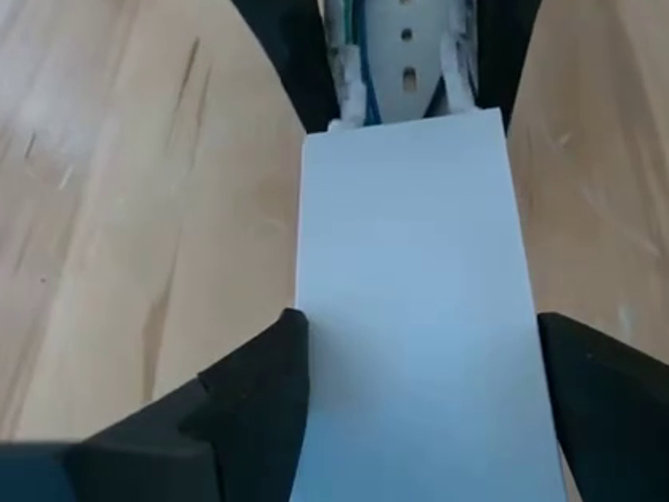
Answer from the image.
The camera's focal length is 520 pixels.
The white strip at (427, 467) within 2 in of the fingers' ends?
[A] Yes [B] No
[A]
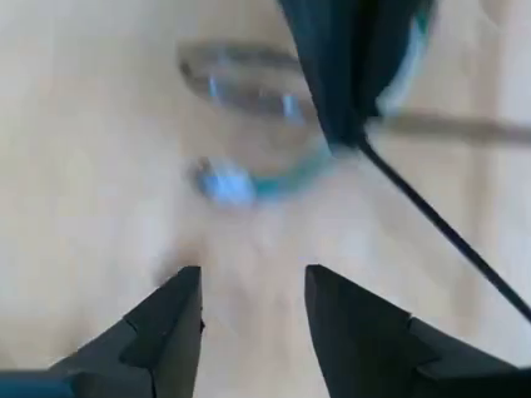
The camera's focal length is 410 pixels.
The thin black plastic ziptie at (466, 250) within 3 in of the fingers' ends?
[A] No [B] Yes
[A]
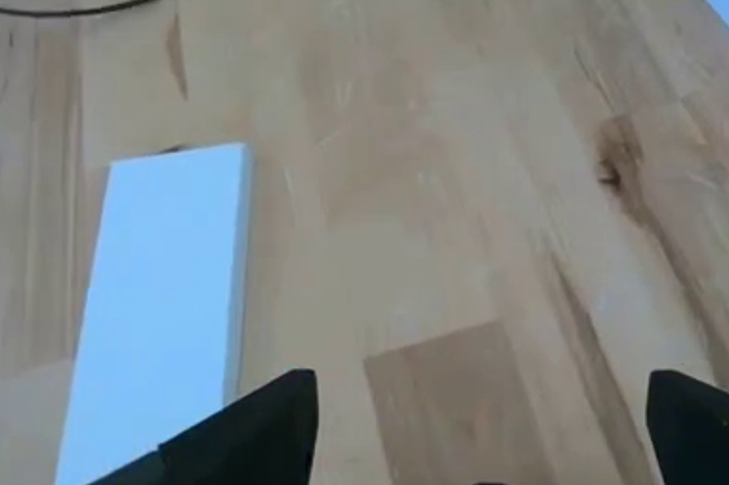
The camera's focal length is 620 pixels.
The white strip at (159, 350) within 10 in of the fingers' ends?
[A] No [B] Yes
[B]
